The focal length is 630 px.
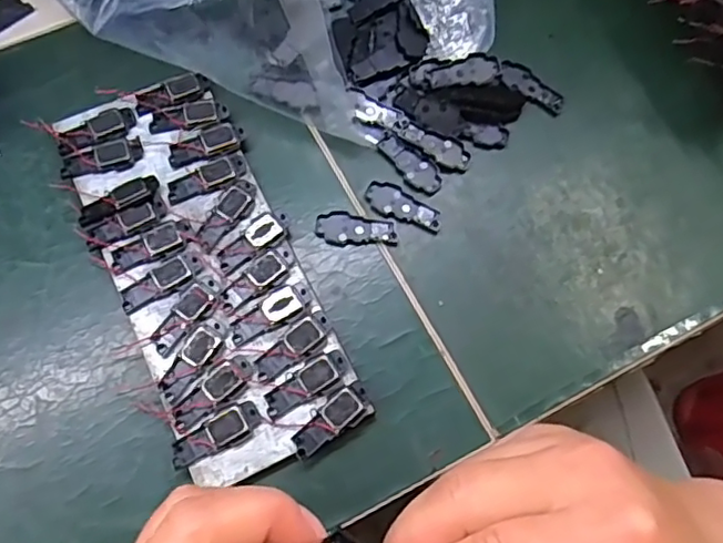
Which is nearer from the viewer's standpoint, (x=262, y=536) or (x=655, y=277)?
(x=262, y=536)

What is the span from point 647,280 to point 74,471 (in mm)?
270

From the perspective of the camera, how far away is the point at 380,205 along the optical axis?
12.24 inches

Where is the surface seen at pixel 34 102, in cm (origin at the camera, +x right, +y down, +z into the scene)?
(-17.0, -8.8, 32.2)

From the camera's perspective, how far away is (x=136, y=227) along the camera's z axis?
29.0cm

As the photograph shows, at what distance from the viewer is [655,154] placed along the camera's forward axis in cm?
33.2

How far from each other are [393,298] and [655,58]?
0.205 m

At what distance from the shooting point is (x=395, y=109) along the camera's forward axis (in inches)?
12.79

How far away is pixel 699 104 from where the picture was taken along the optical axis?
346 mm

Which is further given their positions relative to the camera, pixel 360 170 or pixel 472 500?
pixel 360 170

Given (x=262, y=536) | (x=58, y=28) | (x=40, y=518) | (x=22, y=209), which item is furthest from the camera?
(x=58, y=28)

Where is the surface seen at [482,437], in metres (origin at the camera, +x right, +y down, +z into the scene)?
(0.052, 0.072, 0.273)

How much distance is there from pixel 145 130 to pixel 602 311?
237mm

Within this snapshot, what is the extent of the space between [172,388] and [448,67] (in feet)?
0.692

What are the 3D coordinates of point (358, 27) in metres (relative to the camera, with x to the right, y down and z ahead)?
(-0.002, -0.133, 0.344)

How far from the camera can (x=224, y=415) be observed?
10.28 inches

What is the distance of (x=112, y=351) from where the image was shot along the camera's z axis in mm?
277

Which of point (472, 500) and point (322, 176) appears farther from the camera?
point (322, 176)

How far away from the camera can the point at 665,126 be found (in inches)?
13.41

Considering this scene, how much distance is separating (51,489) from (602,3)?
0.372 meters

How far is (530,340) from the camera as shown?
0.291 meters

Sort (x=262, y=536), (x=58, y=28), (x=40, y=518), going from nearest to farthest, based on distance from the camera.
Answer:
(x=262, y=536) → (x=40, y=518) → (x=58, y=28)

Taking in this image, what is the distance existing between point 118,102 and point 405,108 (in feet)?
0.476
